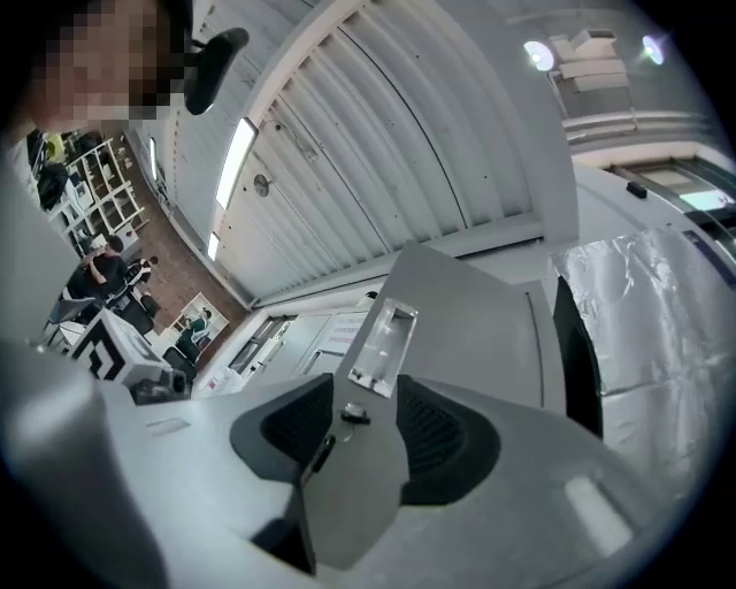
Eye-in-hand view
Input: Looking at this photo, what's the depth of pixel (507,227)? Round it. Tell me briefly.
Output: 0.9 meters or so.
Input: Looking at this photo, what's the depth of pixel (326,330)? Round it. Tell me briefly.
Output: 0.6 meters or so.
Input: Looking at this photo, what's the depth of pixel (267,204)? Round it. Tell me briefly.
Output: 1.8 meters or so.
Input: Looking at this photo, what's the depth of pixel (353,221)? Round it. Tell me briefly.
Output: 1.6 meters or so.
